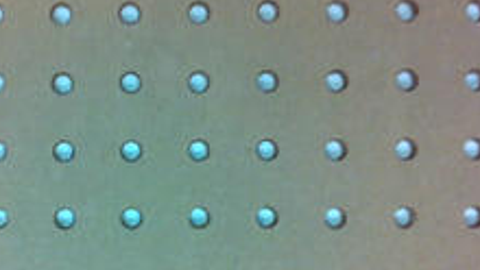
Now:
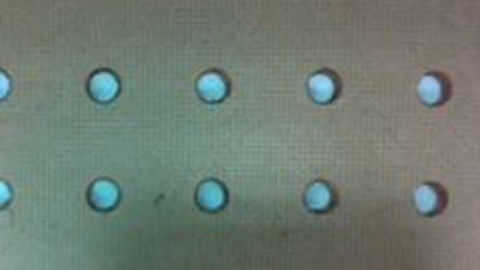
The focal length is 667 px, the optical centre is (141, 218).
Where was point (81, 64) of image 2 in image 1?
[118, 205]
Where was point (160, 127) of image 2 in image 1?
[167, 243]
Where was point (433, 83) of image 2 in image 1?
[335, 214]
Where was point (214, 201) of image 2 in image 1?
out of view
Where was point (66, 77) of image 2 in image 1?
[109, 213]
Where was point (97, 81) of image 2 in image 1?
[127, 214]
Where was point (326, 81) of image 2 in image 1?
[269, 213]
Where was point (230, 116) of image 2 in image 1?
[210, 236]
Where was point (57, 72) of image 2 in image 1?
[103, 211]
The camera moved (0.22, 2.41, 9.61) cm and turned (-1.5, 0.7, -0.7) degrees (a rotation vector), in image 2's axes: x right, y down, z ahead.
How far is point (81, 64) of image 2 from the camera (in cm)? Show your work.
In image 1: (118, 205)
Lens distortion: small
Without the rotation = (118, 205) rotated by (1.5, -0.7, 0.7) degrees = (110, 187)
Shift in y = 187 - 64 = 123 px
Pixels from centre = 187 - 218 = -31 px
Depth = (focal length · move down - pixels from centre · move ahead) / shift = (667 · 2.41 - (-31) · 9.61) / 123 = (1607.47 - (-297.91)) / 123 = 1905.38 / 123 = 15.5 cm
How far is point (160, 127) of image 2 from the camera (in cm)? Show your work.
In image 1: (167, 243)
Lens distortion: small
Without the rotation = (167, 243) rotated by (1.5, -0.7, 0.7) degrees = (159, 226)
Shift in y = 226 - 127 = 99 px
Pixels from centre = 226 - 218 = 8 px
Depth = (focal length · move down - pixels from centre · move ahead) / shift = (667 · 2.41 - 8 · 9.61) / 99 = (1607.47 - 76.88) / 99 = 1530.59 / 99 = 15.5 cm
